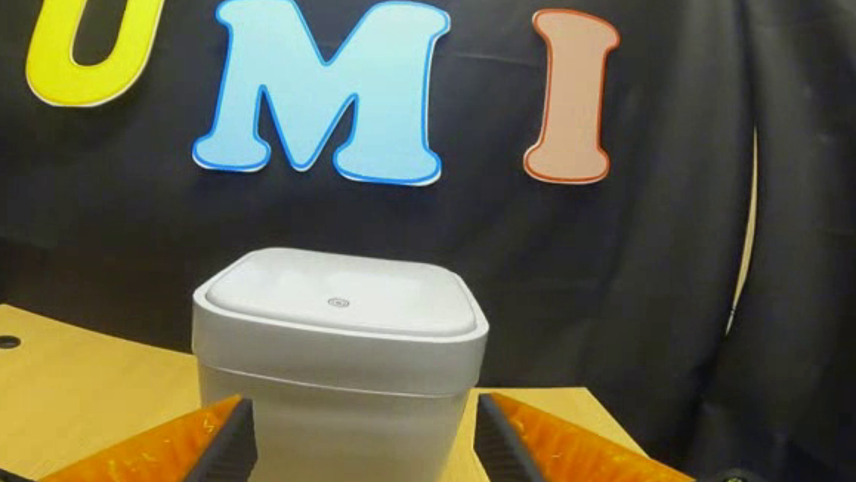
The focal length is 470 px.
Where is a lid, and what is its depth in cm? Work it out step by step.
Position in the image: (339, 293)
Edges: (213, 278), (478, 308)
Size in the image = √((478 − 213)² + (308 − 278)²) = 267 px
Real size ≈ 19.0 cm
Depth = focal length × real size / size in the image = 470 × 19.0 / 267 = 33.4 cm
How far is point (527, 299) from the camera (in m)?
0.694
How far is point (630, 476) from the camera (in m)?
0.083
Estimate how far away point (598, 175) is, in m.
0.661
